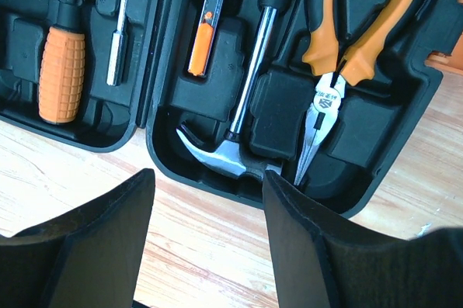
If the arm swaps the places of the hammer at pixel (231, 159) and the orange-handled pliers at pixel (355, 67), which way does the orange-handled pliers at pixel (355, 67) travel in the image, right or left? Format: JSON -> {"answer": "left"}
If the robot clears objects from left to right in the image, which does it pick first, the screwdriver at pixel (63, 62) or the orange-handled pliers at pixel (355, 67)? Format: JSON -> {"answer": "the screwdriver"}
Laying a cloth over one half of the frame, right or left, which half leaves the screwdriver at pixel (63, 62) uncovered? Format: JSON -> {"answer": "right"}
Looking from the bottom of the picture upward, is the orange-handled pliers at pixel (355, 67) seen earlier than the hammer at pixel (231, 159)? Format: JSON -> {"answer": "no"}
